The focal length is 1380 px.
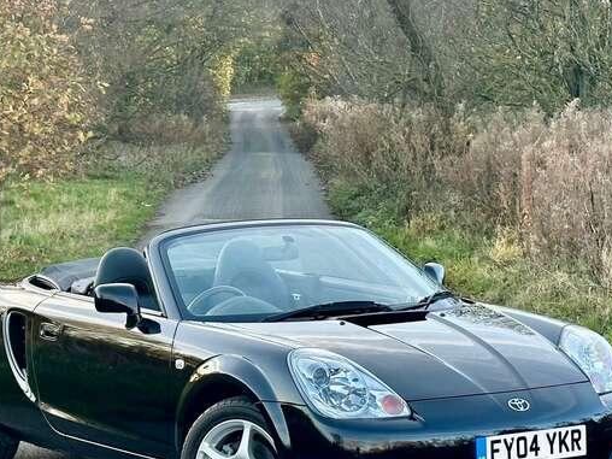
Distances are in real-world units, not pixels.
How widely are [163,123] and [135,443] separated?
141 ft

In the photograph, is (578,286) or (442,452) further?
(578,286)

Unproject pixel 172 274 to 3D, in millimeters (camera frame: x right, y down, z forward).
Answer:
(-638, 213, 6615)

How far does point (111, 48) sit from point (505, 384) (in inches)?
1360

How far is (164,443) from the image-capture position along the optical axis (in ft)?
19.9

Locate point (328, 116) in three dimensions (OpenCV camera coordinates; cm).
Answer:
(65, -333, 4081)

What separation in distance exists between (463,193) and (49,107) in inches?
248

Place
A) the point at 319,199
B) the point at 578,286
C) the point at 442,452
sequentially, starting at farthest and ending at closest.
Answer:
1. the point at 319,199
2. the point at 578,286
3. the point at 442,452

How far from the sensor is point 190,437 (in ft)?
18.9

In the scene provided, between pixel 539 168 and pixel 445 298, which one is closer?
pixel 445 298

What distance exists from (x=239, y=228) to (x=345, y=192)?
2273 cm

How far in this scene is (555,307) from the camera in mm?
12469

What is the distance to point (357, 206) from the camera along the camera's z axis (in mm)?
26399

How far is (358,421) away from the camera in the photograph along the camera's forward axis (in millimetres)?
5324

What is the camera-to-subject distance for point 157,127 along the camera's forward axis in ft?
158

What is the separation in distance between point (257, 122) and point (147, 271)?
233ft

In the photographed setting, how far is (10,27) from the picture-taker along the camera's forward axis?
66.6ft

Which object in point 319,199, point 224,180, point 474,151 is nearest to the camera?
point 474,151

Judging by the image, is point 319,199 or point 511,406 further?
point 319,199

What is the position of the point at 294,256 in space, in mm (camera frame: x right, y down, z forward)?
(-56, 131, 6808)

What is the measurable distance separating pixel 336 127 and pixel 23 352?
1097 inches

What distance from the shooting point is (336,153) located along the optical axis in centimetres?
3494

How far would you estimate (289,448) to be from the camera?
5.37 m
